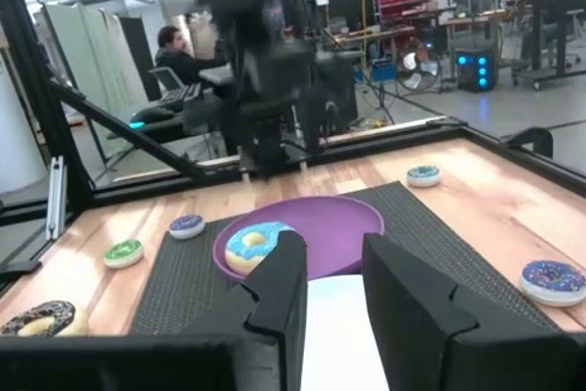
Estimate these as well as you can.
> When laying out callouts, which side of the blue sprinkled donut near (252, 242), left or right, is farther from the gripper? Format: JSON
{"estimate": "left"}
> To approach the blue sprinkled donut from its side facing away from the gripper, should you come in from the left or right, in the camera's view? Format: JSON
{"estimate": "left"}
